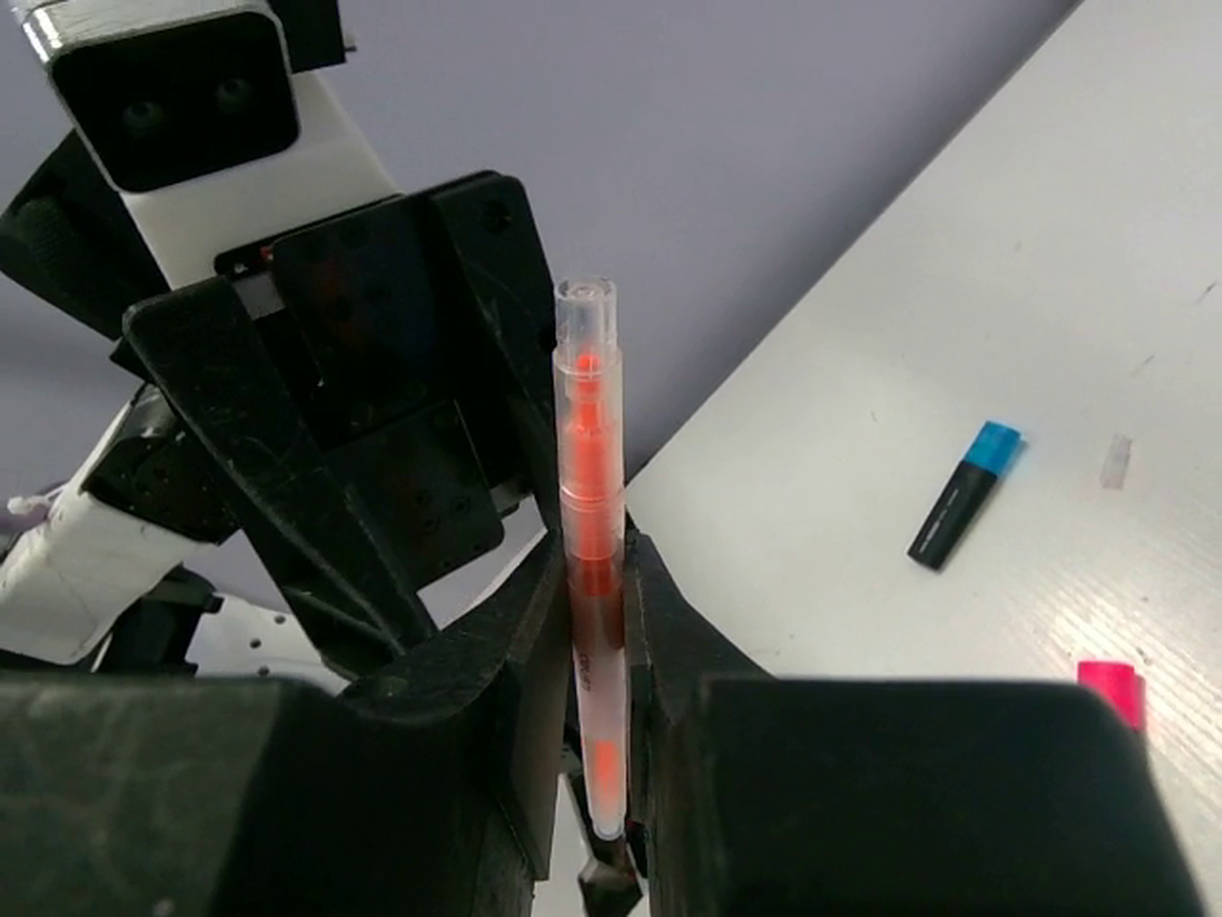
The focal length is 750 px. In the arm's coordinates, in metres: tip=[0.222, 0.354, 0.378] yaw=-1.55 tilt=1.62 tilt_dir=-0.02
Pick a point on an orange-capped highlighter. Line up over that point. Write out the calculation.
Orange-capped highlighter: at (587, 362)
Where the gripper would land: (1146, 898)
Error right in the image ~ 0.035 m, ignoring height (the point only appears left of the landing spot because of the viewpoint)
Error up in the image ~ -0.006 m, ignoring height (the point only appears above the landing spot because of the viewpoint)
Image right, in the arm's axes = (cos(yaw), sin(yaw)) = (cos(-1.55), sin(-1.55)) = (0.021, -1.000)
Image up, in the arm's axes = (-sin(yaw), cos(yaw)) = (1.000, 0.021)
Move = error right * image right + error up * image up = 0.035 * (0.021, -1.000) + (-0.006) * (1.000, 0.021) = (-0.005, -0.035) m
Target = tip + move = (0.222, 0.354) + (-0.005, -0.035) = (0.217, 0.319) m
Distance to move = sqrt((-0.005)**2 + (-0.035)**2) = 0.035 m
Lined up before moving (within 0.02 m)? 0.035 >= 0.02, so no
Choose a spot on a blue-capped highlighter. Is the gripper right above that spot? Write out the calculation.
Blue-capped highlighter: at (995, 447)
Where the gripper would land: (1146, 898)
Error right in the image ~ 0.026 m, ignoring height (the point only appears left of the landing spot because of the viewpoint)
Error up in the image ~ 0.251 m
Image right, in the arm's axes = (cos(yaw), sin(yaw)) = (cos(-1.55), sin(-1.55)) = (0.021, -1.000)
Image up, in the arm's axes = (-sin(yaw), cos(yaw)) = (1.000, 0.021)
Move = error right * image right + error up * image up = 0.026 * (0.021, -1.000) + 0.251 * (1.000, 0.021) = (0.252, -0.021) m
Target = tip + move = (0.222, 0.354) + (0.252, -0.021) = (0.474, 0.333) m
Distance to move = sqrt(0.252**2 + (-0.021)**2) = 0.253 m
Lined up (within 0.02 m)? 0.253 >= 0.02, so no
